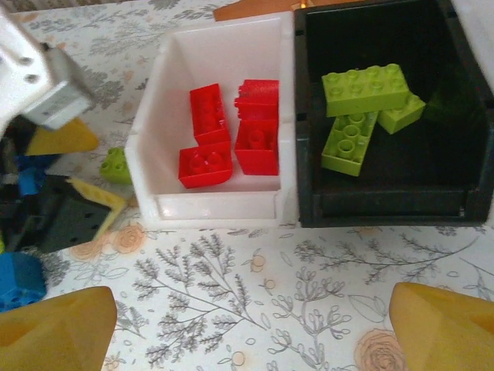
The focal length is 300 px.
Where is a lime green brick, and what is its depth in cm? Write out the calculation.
Location: (376, 88)
Opposite edges: (325, 95), (406, 84)
Span in the image = √((406 - 325)² + (95 - 84)²) = 82 px
Physical span ≈ 6.4 cm
Distance = focal length · physical span / span in the image = 300 · 6.4 / 82 = 23.4 cm
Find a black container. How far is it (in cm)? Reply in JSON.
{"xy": [428, 173], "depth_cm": 24.4}
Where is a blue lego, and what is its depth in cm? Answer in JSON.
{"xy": [23, 287], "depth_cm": 23.8}
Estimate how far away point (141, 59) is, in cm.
40.1
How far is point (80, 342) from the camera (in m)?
0.076
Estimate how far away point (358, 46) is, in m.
0.273
